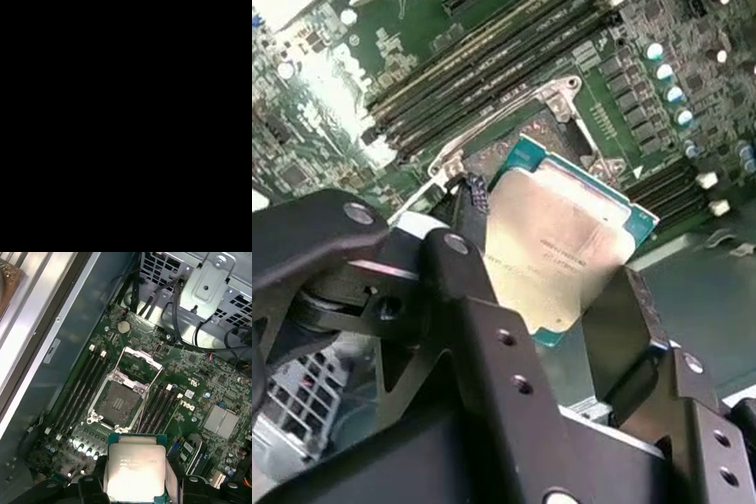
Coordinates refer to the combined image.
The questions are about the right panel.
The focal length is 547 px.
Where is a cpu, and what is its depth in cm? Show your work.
Pixel: (554, 250)
Endpoints: (488, 206), (604, 282)
Size in pixels = sqrt((604 - 488)^2 + (282 - 206)^2) = 139 px
True size: about 4.1 cm
Depth = focal length * true size / size in pixels = 547 * 4.1 / 139 = 16.1 cm
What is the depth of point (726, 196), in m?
0.34
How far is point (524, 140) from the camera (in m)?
0.14
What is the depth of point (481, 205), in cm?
14.1
